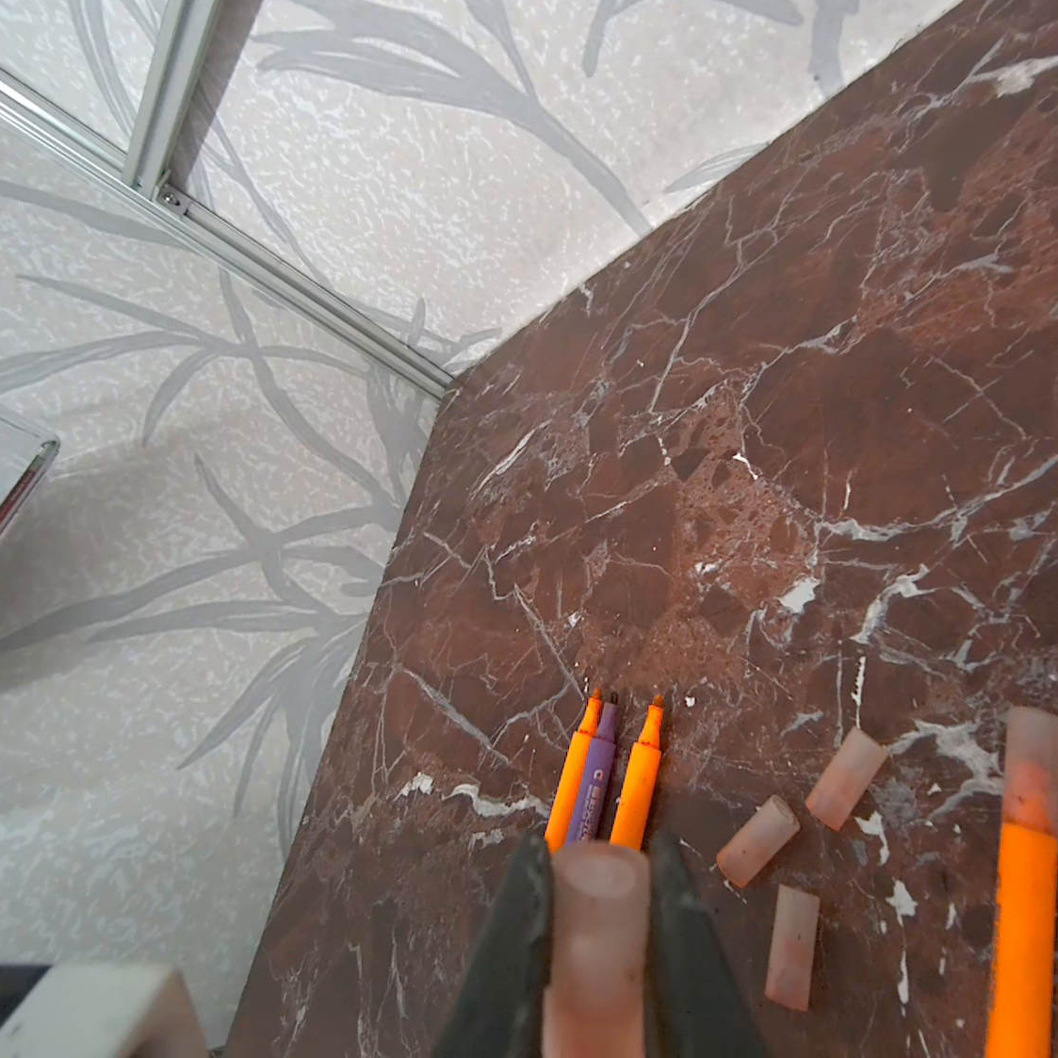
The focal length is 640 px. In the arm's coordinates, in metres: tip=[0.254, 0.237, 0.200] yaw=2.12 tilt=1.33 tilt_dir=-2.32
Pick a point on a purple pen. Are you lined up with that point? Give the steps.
Purple pen: at (590, 781)
Where the gripper would land, going straight down: (1038, 977)
Error right in the image ≈ -0.183 m
Error up in the image ≈ 0.100 m
Image right, in the arm's axes = (cos(yaw), sin(yaw)) = (cos(2.12), sin(2.12)) = (-0.522, 0.853)
Image up, in the arm's axes = (-sin(yaw), cos(yaw)) = (-0.853, -0.522)
Move = error right × image right + error up × image up = -0.183 × (-0.522, 0.853) + 0.100 × (-0.853, -0.522) = (0.010, -0.208) m
Goal = tip + move = (0.254, 0.237) + (0.010, -0.208) = (0.264, 0.029) m
Distance to move = √(0.010² + (-0.208)²) = 0.208 m
Lined up (within 0.02 m)? 0.208 ≥ 0.02, so no
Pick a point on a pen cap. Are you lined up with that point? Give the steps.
Pen cap: at (1036, 730)
Where the gripper would land, going straight down: (1038, 977)
Error right in the image ≈ 0.026 m
Error up in the image ≈ 0.062 m
Image right, in the arm's axes = (cos(yaw), sin(yaw)) = (cos(2.12), sin(2.12)) = (-0.522, 0.853)
Image up, in the arm's axes = (-sin(yaw), cos(yaw)) = (-0.853, -0.522)
Move = error right × image right + error up × image up = 0.026 × (-0.522, 0.853) + 0.062 × (-0.853, -0.522) = (-0.066, -0.010) m
Goal = tip + move = (0.254, 0.237) + (-0.066, -0.010) = (0.188, 0.227) m
Distance to move = √((-0.066)² + (-0.010)²) = 0.067 m
Lined up (within 0.02 m)? 0.067 ≥ 0.02, so no
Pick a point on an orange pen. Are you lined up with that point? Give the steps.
Orange pen: at (646, 754)
Where the gripper would land, going straight down: (1038, 977)
Error right in the image ≈ -0.142 m
Error up in the image ≈ 0.102 m
Image right, in the arm's axes = (cos(yaw), sin(yaw)) = (cos(2.12), sin(2.12)) = (-0.522, 0.853)
Image up, in the arm's axes = (-sin(yaw), cos(yaw)) = (-0.853, -0.522)
Move = error right × image right + error up × image up = -0.142 × (-0.522, 0.853) + 0.102 × (-0.853, -0.522) = (-0.013, -0.174) m
Goal = tip + move = (0.254, 0.237) + (-0.013, -0.174) = (0.241, 0.063) m
Distance to move = √((-0.013)² + (-0.174)²) = 0.174 m
Lined up (within 0.02 m)? 0.174 ≥ 0.02, so no
